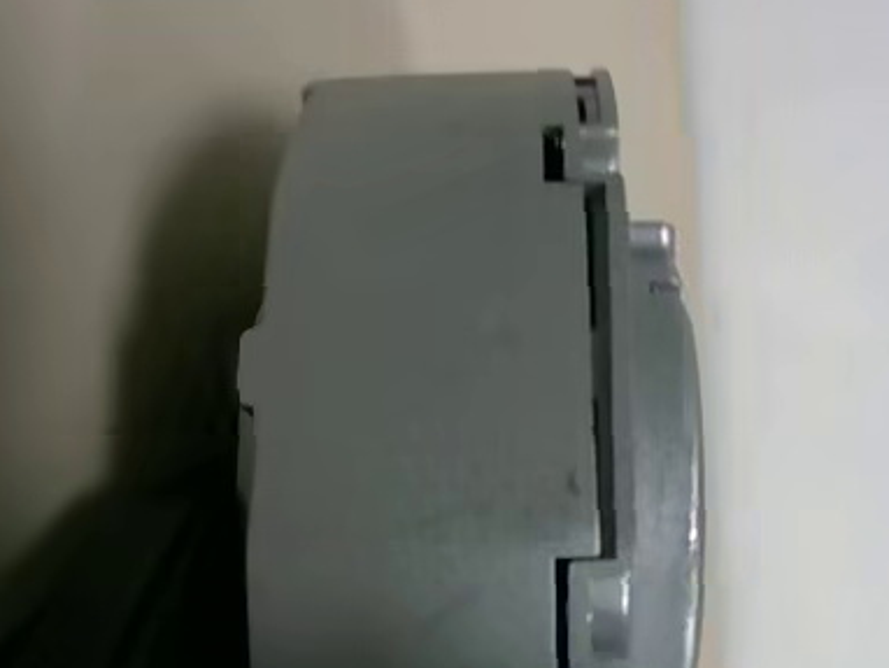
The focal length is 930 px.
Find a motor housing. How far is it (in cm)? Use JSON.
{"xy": [431, 517], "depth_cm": 6.8}
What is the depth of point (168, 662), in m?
0.069
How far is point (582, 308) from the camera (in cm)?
7.2
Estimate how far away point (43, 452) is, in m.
0.079
